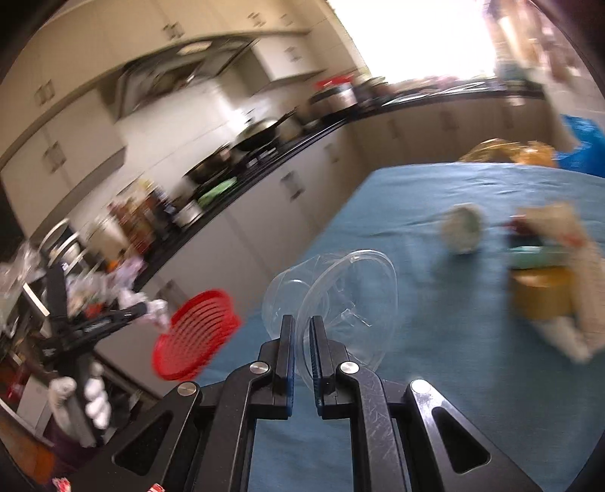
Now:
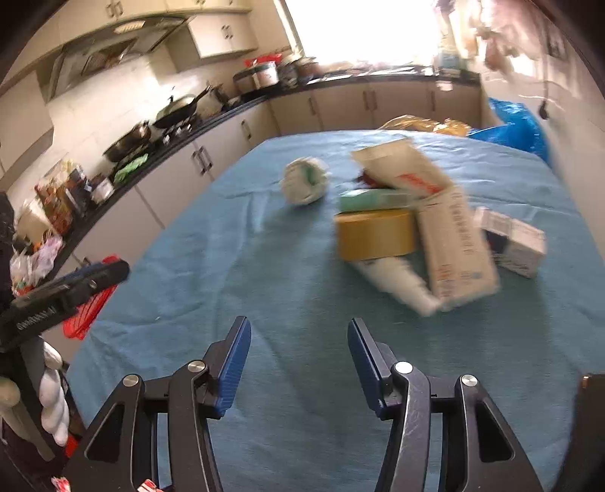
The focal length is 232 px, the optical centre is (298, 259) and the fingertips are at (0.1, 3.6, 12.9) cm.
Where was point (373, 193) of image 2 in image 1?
[541, 251]
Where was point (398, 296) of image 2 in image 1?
[561, 349]
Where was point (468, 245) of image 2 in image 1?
[602, 299]
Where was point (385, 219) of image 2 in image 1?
[561, 282]
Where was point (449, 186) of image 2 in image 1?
[585, 241]
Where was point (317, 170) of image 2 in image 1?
[475, 217]
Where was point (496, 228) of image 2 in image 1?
out of view
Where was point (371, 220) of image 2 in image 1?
[554, 285]
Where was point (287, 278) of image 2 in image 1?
[471, 336]
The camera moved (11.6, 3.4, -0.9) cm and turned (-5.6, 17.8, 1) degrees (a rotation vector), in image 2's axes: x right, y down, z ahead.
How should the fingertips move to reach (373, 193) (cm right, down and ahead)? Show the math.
Match in image 1: (541, 251)
Lens distortion: too large to triangulate
Estimated depth ≈ 20.1 cm
Right of the camera ≈ 7.0 cm
Down from the camera ≈ -6.2 cm
From the fingertips = (right, down, depth) - fingertips = (7.0, -6.2, 20.1) - (0.1, 3.6, 12.9) = (6.9, -9.8, 7.2) cm
Would the fingertips close on that exact spot? no
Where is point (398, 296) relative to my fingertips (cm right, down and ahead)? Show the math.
Match in image 1: (561, 349)
Lens distortion: too large to triangulate
Estimated depth ≈ 16.5 cm
Right of the camera ≈ 7.7 cm
Down from the camera ≈ 2.9 cm
From the fingertips = (right, down, depth) - fingertips = (7.7, 2.9, 16.5) - (0.1, 3.6, 12.9) = (7.6, -0.7, 3.6) cm
Would the fingertips close on that exact spot? no
